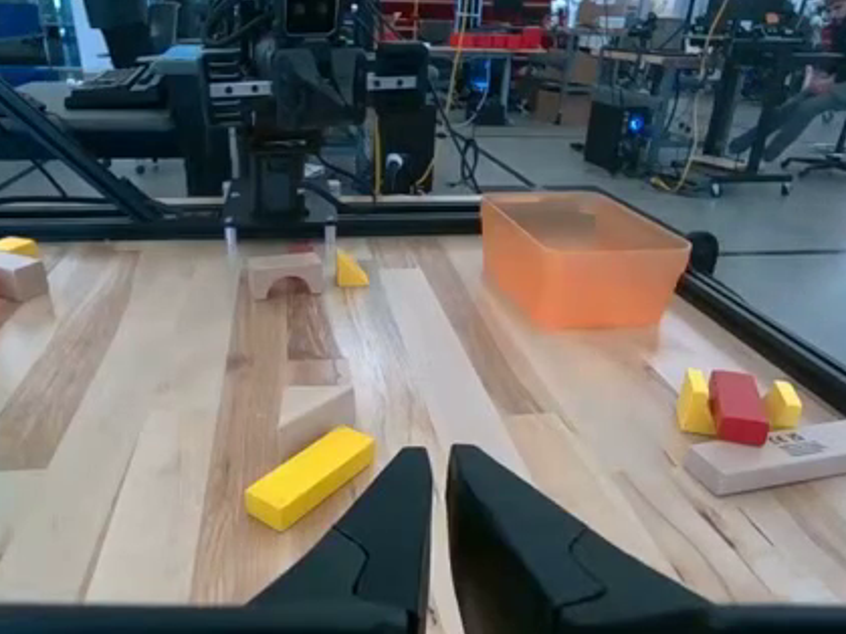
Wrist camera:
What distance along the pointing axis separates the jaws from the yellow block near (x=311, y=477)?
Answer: Approx. 19 centimeters.
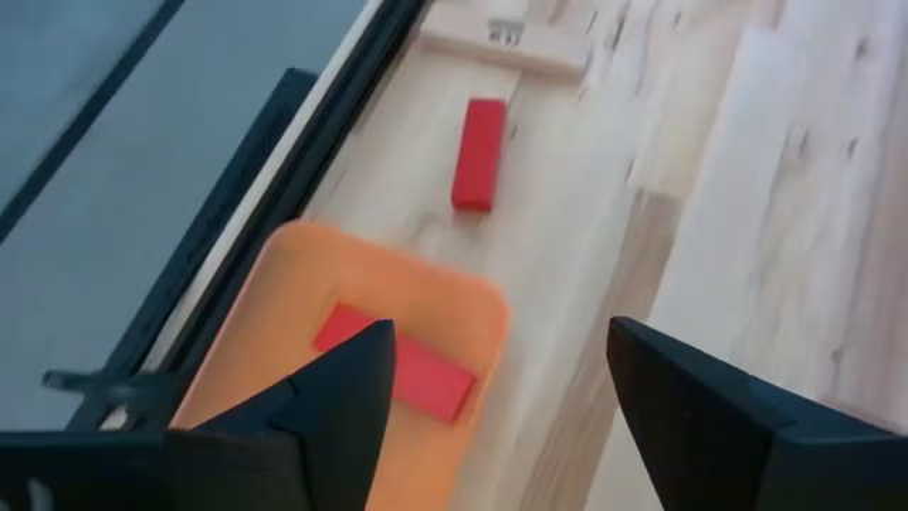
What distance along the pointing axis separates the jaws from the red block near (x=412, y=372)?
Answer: Approx. 12 centimeters.
